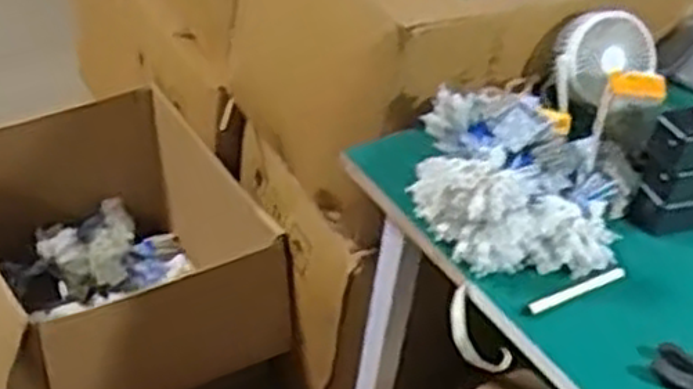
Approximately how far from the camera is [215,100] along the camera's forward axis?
5.530 feet

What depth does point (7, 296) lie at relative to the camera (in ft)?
5.510

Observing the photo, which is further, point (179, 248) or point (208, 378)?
point (179, 248)

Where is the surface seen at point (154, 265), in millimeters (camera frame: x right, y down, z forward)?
(-400, 147, 1964)

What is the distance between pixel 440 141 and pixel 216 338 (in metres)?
0.588

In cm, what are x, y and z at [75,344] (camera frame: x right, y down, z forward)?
(-41.3, 22.8, 143.6)

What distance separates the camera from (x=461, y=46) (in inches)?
47.41

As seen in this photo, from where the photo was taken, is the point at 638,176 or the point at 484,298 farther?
the point at 638,176

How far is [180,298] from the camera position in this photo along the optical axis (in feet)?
4.878

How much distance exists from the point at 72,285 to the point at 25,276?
0.096 m

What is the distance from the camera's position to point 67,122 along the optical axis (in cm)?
183.9

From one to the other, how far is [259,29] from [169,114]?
40.0 cm

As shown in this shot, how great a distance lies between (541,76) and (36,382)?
89.8 centimetres

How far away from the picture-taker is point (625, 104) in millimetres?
1202

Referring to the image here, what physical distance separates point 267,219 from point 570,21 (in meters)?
0.666

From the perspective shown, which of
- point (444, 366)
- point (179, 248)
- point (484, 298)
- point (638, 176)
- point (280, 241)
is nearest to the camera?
point (484, 298)

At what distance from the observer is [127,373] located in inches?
60.24

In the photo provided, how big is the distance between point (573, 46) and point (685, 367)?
490 millimetres

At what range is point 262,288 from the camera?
1.561 metres

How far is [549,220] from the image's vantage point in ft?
3.345

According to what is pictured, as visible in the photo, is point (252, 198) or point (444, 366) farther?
point (252, 198)

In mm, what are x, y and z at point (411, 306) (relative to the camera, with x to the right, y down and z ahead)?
(92, 159, 1345)

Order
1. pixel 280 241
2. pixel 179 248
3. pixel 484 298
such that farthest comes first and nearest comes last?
1. pixel 179 248
2. pixel 280 241
3. pixel 484 298
